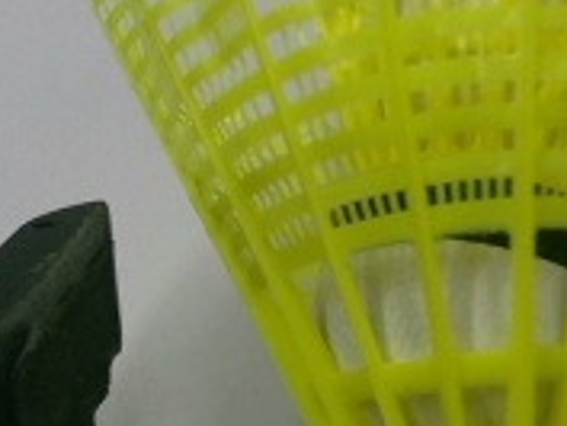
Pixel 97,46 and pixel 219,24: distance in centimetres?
approximately 17.5 cm

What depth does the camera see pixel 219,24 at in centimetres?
approximately 7.6 cm

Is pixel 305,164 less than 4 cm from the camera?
no

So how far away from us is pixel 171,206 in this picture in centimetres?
approximately 17.9 cm

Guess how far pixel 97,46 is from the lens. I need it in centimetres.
approximately 23.9 cm

